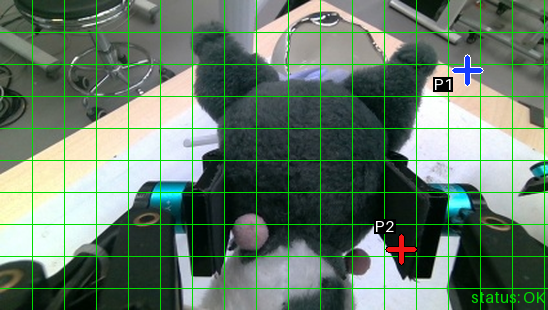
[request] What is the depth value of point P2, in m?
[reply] 0.078
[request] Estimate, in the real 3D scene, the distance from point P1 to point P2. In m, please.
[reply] 1.824
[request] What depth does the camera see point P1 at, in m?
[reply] 1.513
